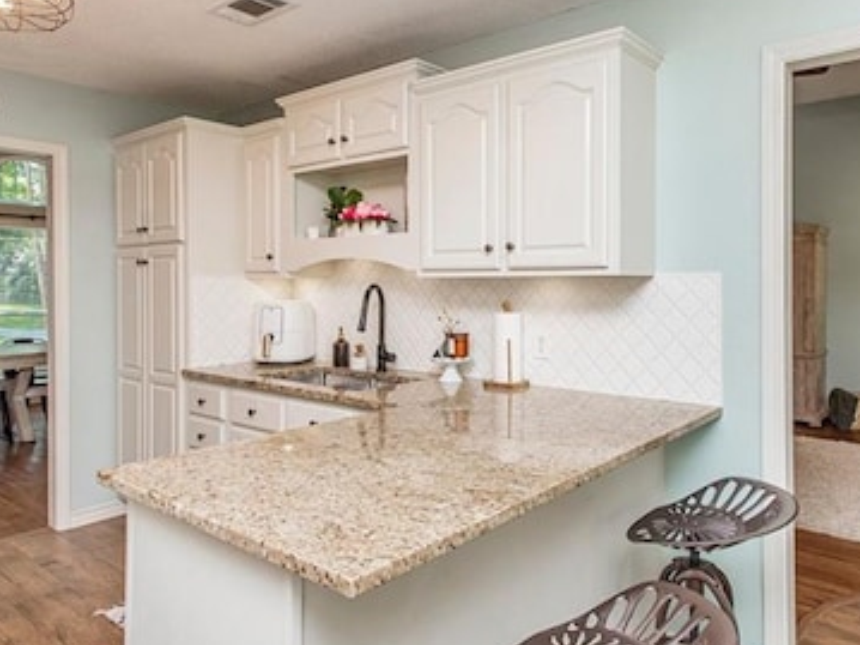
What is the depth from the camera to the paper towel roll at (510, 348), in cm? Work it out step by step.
Opposite edges: (508, 310), (508, 387)
Real span across the line of sight ≈ 33.3 cm
Span in pixels = 387 - 310 = 77 px
Focal length ≈ 680 px
Depth = focal length * real span / span in pixels = 680 * 33.3 / 77 = 294.1 cm
